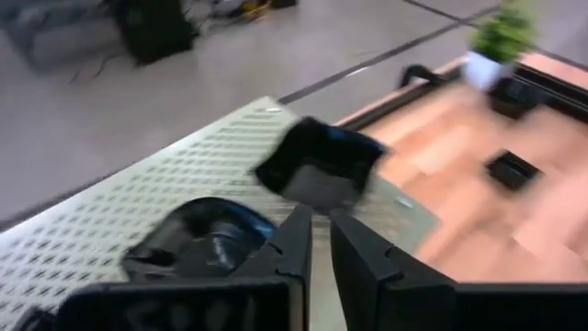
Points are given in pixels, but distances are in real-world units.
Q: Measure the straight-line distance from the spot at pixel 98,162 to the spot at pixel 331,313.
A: 190.0 cm
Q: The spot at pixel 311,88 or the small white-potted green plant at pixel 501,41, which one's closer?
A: the small white-potted green plant at pixel 501,41
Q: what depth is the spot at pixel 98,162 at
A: 169.2 cm
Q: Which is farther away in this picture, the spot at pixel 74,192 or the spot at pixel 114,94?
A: the spot at pixel 114,94
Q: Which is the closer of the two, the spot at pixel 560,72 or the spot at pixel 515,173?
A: the spot at pixel 515,173
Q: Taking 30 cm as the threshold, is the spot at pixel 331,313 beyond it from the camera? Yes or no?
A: no
